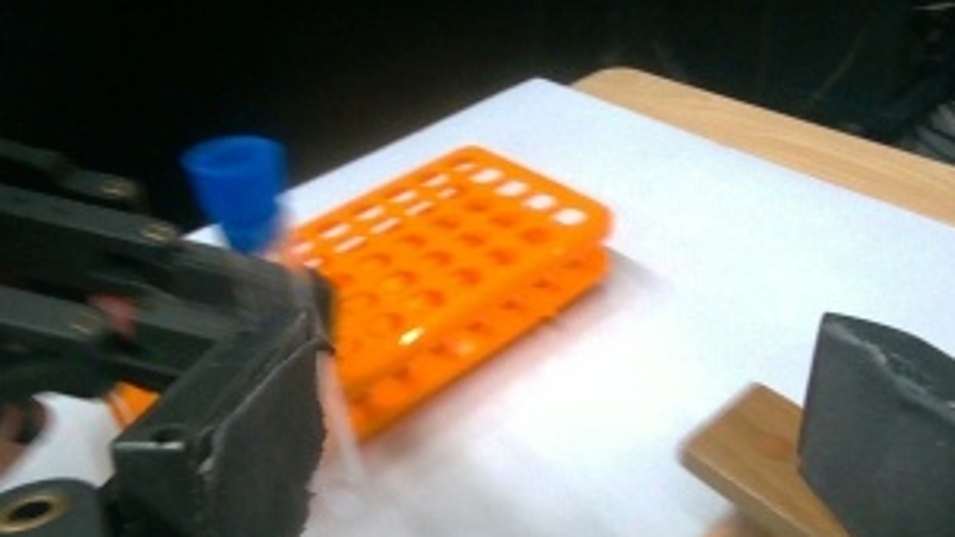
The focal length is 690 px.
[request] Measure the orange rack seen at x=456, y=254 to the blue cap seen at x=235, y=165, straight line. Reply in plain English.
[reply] The distance from the orange rack seen at x=456, y=254 to the blue cap seen at x=235, y=165 is 0.203 m.
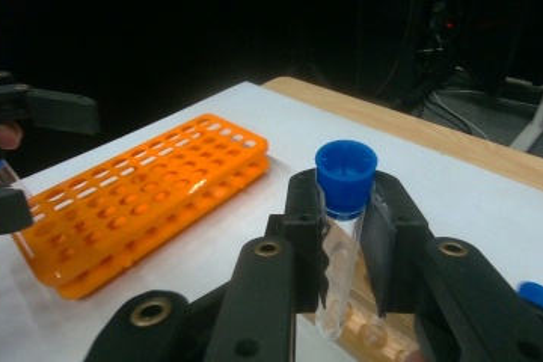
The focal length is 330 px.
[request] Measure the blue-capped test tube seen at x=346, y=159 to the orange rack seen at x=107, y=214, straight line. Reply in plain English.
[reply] The distance from the blue-capped test tube seen at x=346, y=159 to the orange rack seen at x=107, y=214 is 0.306 m.
